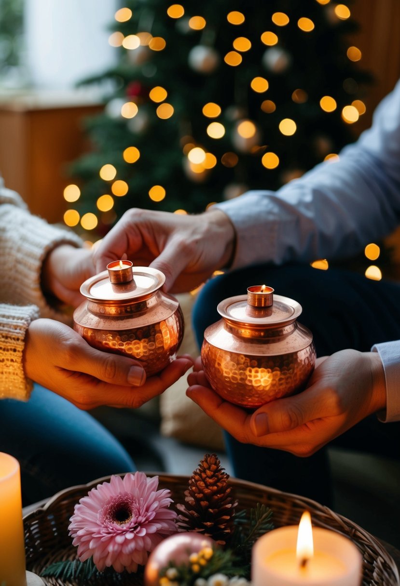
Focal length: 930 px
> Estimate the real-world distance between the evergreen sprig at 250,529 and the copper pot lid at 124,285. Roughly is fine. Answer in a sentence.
From the evergreen sprig at 250,529 to the copper pot lid at 124,285 it is 231 mm.
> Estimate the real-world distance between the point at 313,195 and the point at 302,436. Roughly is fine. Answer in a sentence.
From the point at 313,195 to the point at 302,436 it is 417 mm.
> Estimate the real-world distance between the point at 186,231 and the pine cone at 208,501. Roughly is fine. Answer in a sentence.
From the point at 186,231 to the pine cone at 208,501 it is 312 mm.
